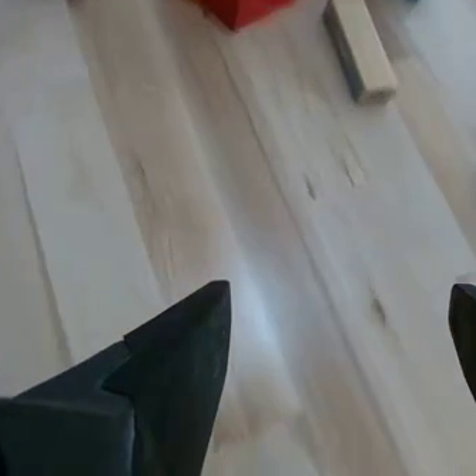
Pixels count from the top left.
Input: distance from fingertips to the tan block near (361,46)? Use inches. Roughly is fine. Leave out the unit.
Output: 9
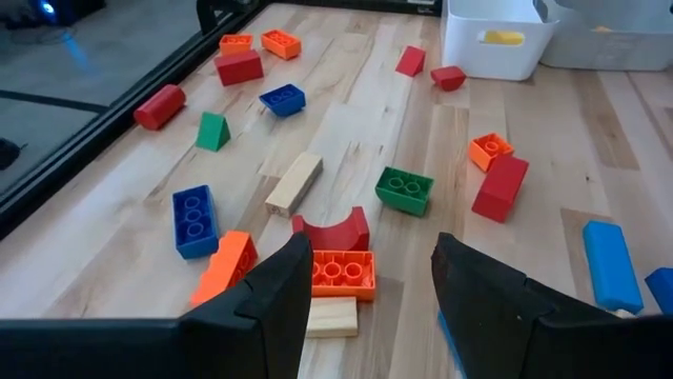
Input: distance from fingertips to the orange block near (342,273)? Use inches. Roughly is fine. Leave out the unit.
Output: 6
